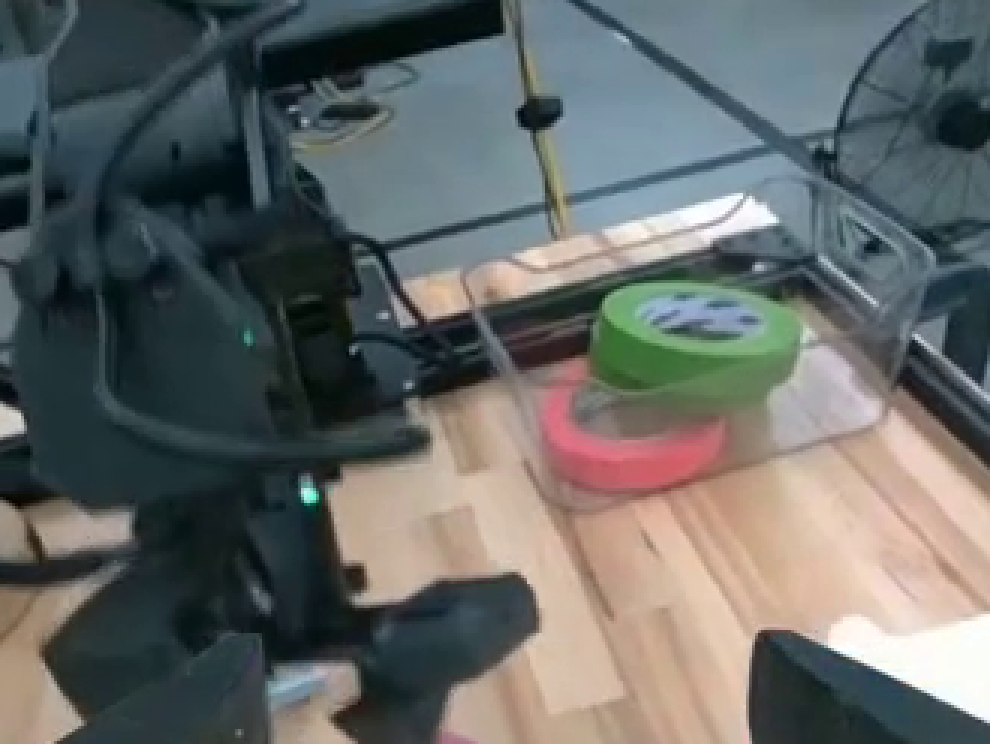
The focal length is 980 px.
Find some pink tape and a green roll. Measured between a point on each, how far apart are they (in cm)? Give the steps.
Pink tape: pixel (606, 465), depth ≈ 60.1 cm
Green roll: pixel (693, 344), depth ≈ 57.1 cm
Offset across the image ≈ 8.3 cm
Depth offset = 60.1 − 57.1 = 3.0 cm
Total distance = √(offset across the image² + depth offset²) = √(8.3² + 3.0²) = 8.8 cm
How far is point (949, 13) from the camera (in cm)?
200.9
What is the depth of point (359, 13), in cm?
107.6
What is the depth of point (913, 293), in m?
0.601
